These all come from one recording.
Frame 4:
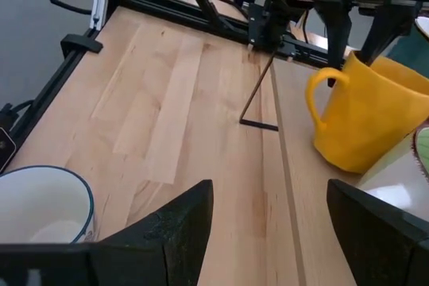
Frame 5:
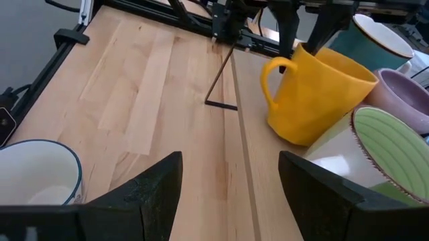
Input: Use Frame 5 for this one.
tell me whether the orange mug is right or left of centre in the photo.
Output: Right.
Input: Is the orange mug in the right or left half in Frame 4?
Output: Right.
